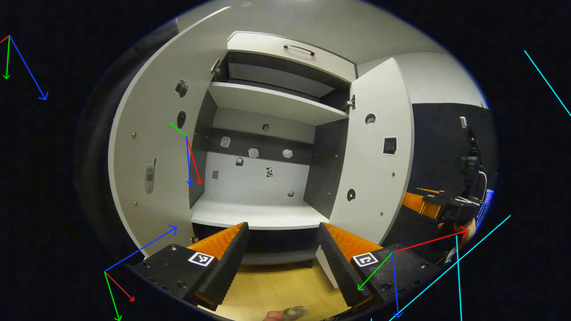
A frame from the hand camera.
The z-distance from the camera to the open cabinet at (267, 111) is 56.4 cm.
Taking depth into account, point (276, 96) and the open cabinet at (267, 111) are 17.6 cm apart.
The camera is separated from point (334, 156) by 50.9 cm.
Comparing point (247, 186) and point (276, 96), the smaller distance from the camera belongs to point (276, 96).
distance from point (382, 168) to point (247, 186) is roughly 53.2 cm
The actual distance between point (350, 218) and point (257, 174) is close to 43.2 cm.
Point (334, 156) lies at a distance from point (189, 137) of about 47.4 cm.
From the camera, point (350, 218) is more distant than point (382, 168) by 5.6 cm.
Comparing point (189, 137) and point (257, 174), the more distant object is point (257, 174).
